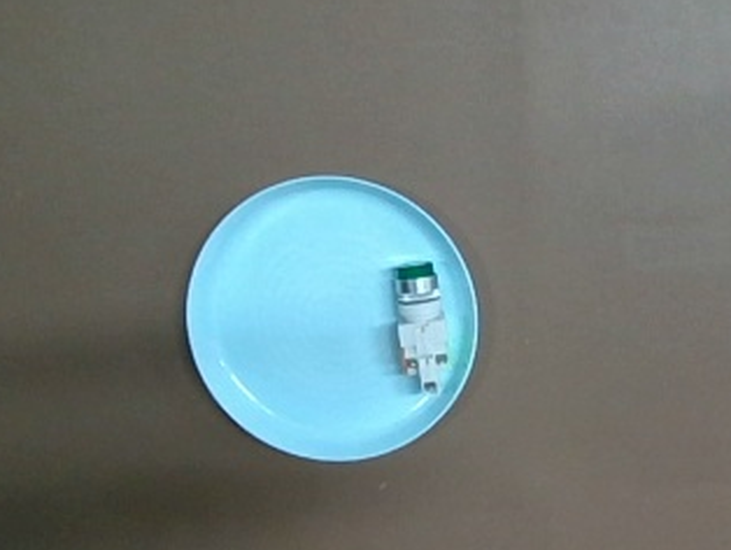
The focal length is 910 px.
Question: I want to know how far pixel x=203, y=245 is from the camera. Give it in inches. Number only.
Answer: 23.7

Question: I need to know if pixel x=201, y=110 is closer than 15 inches to the camera. Yes or no?
Answer: no

Question: Kindly provide the distance between pixel x=201, y=110 and pixel x=690, y=264. Give it in inches. Number only.
Answer: 12.7

